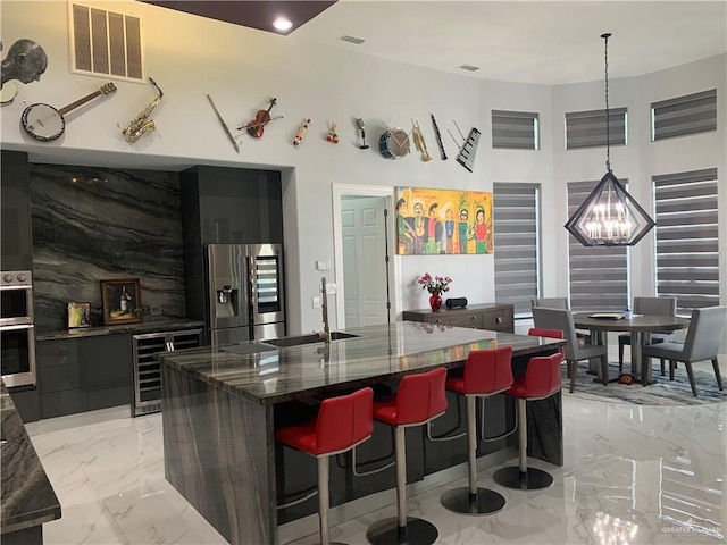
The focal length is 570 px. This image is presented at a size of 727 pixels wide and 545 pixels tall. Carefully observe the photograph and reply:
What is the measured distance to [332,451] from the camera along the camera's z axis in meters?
2.67

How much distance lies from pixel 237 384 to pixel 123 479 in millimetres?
1842

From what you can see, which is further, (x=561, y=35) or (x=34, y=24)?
(x=561, y=35)

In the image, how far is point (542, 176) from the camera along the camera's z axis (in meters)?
8.28

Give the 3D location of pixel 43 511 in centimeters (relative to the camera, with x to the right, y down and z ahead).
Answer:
(-77, 58, 138)

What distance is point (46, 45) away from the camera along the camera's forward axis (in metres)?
4.63

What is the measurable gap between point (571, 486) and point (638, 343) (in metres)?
3.28

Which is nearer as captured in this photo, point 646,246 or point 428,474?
point 428,474

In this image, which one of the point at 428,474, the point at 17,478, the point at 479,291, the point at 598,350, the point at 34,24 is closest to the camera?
the point at 17,478

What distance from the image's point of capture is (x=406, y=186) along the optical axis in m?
7.02

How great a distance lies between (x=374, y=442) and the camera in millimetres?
3354

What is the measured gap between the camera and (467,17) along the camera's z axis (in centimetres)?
568

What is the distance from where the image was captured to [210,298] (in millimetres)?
5801

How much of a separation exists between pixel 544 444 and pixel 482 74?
5269 millimetres

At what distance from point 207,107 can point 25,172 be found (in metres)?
1.67

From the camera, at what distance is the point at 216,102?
5500mm

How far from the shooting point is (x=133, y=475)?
4.05 metres

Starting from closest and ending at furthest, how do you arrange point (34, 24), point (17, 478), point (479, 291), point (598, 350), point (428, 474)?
point (17, 478), point (428, 474), point (34, 24), point (598, 350), point (479, 291)

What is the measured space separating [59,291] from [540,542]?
4.90 metres

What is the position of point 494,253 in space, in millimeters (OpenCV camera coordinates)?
(1874, -268, 8172)

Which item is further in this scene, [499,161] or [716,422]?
[499,161]

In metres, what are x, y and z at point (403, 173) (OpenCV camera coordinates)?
(0.49, -1.22, 7.01)

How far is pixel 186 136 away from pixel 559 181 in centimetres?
540
